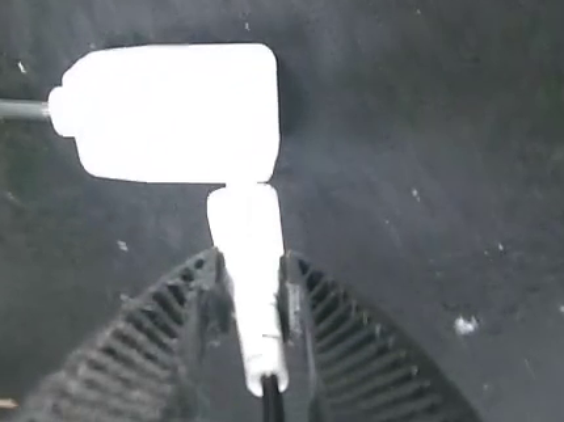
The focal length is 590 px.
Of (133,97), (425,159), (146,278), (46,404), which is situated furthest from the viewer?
(146,278)

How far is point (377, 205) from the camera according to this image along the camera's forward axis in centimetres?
17.4

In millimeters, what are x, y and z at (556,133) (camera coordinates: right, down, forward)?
(73, -21, 158)

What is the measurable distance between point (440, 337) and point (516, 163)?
0.068 meters

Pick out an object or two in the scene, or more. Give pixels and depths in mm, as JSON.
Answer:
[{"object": "white plug", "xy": [245, 227], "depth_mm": 132}, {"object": "white socket", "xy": [175, 113], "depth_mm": 142}]

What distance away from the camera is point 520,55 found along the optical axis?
147mm

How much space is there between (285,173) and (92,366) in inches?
3.45

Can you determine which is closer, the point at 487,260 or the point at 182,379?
the point at 182,379

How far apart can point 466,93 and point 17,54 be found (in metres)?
0.116

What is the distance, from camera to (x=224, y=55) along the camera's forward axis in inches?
5.56

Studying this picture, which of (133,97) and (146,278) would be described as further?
(146,278)

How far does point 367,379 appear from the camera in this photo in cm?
9.4

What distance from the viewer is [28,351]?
0.700ft

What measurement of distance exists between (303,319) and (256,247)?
0.086 ft

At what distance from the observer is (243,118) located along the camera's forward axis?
14.1 centimetres

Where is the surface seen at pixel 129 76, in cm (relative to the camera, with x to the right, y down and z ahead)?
(-3.7, -3.2, 14.2)

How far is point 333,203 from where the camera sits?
0.174 m

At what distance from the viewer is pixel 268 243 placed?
0.436ft
